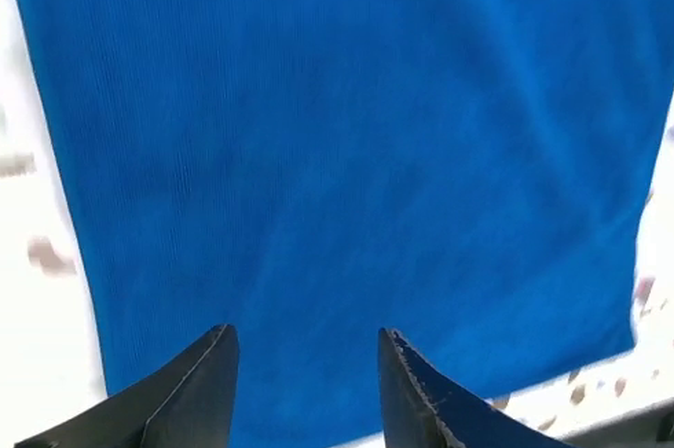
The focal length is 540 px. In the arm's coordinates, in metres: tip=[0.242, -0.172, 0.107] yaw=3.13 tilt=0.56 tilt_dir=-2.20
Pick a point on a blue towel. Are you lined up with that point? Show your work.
Blue towel: pixel (336, 127)
Going straight down, the gripper lands at: (238, 223)
Error right in the picture: about 0.044 m
Error up in the picture: about 0.039 m
Picture right, in the arm's axes = (cos(yaw), sin(yaw)) = (cos(3.13), sin(3.13)) = (-1.000, 0.012)
Picture up, in the arm's axes = (-sin(yaw), cos(yaw)) = (-0.012, -1.000)
Move = error right * picture right + error up * picture up = 0.044 * (-1.000, 0.012) + 0.039 * (-0.012, -1.000) = (-0.044, -0.038) m
New position = tip + move = (0.242, -0.172) + (-0.044, -0.038) = (0.198, -0.210) m
Distance to move = sqrt((-0.044)^2 + (-0.038)^2) = 0.058 m
Lined up (within 0.02 m)? 0.058 >= 0.02, so no
